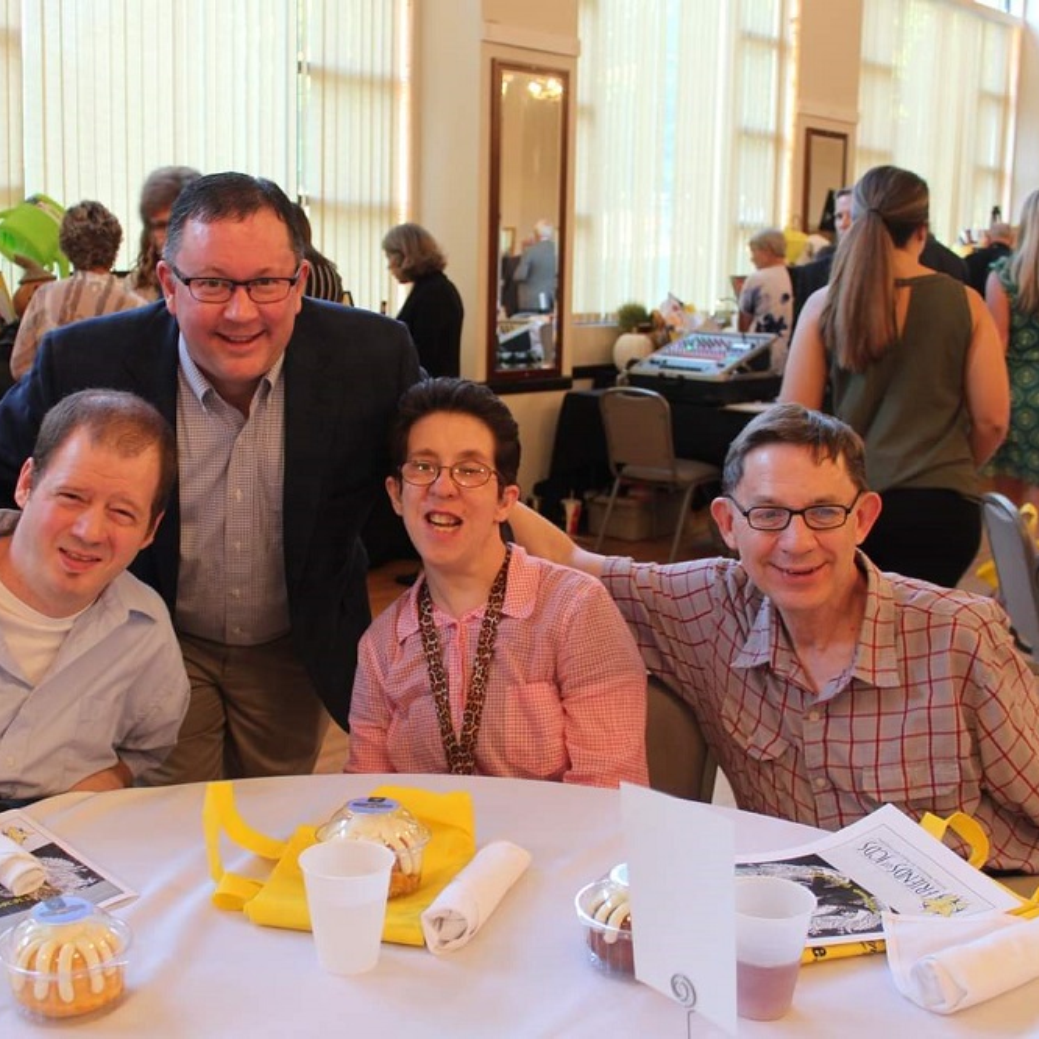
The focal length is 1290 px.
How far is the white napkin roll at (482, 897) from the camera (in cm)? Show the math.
Opposite edges: (521, 846), (426, 948)
Physical size ≈ 13.8 cm
Size in pixels = √((521 - 426)² + (948 - 846)²) = 139 px
Distance from the camera = focal length · physical size / size in pixels = 1290 · 13.8 / 139 = 128.1 cm
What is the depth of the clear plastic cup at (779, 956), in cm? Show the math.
Opposite edges: (776, 876), (773, 1021)
Physical size ≈ 12.4 cm
Size in pixels = √((776 - 773)² + (1021 - 876)²) = 145 px
Distance from the camera = focal length · physical size / size in pixels = 1290 · 12.4 / 145 = 110.3 cm
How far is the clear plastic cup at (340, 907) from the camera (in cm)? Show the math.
Opposite edges: (346, 839), (346, 976)
Physical size ≈ 12.6 cm
Size in pixels = 976 - 839 = 137 px
Distance from the camera = focal length · physical size / size in pixels = 1290 · 12.6 / 137 = 118.6 cm
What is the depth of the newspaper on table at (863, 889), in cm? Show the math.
Opposite edges: (738, 862), (1022, 901)
Physical size ≈ 30.0 cm
Size in pixels = √((1022 - 738)² + (901 - 862)²) = 287 px
Distance from the camera = focal length · physical size / size in pixels = 1290 · 30.0 / 287 = 134.8 cm
